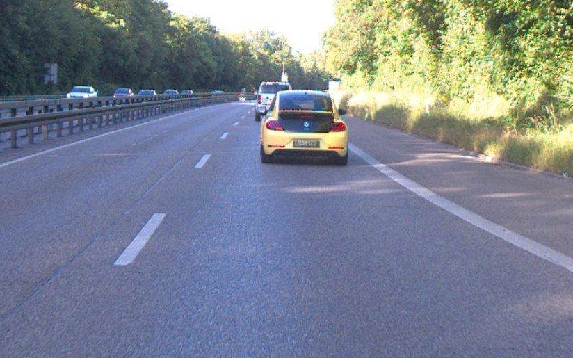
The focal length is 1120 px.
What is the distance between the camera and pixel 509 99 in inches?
1527

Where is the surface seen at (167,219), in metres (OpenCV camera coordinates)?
(-1.37, 0.44, 13.12)

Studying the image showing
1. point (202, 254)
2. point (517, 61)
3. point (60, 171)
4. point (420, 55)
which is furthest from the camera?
point (420, 55)

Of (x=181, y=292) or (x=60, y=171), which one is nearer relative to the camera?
(x=181, y=292)

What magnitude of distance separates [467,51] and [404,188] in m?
30.3

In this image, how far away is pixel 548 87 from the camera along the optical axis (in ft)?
119

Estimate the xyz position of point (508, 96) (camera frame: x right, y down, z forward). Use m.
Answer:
(8.13, -2.89, 40.87)

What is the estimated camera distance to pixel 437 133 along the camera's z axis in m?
36.3

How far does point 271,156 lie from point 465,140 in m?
10.7

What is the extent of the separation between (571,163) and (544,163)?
1658 mm

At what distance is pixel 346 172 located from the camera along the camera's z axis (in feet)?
68.3

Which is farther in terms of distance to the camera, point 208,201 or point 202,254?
point 208,201

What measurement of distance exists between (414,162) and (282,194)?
8.45 meters

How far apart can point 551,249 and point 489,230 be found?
1569 mm

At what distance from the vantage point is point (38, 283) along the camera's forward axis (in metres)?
8.84

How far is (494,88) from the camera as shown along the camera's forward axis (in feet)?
140

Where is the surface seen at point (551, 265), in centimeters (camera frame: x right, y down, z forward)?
(236, 73, 1008)

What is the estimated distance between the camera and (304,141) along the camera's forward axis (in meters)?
21.6

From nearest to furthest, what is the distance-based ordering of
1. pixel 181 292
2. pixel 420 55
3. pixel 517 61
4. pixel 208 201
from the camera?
1. pixel 181 292
2. pixel 208 201
3. pixel 517 61
4. pixel 420 55

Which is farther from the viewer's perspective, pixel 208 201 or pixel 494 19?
pixel 494 19

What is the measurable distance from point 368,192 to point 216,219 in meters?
4.14

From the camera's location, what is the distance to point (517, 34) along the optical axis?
38505 mm

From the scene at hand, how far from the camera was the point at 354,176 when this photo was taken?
19.9m
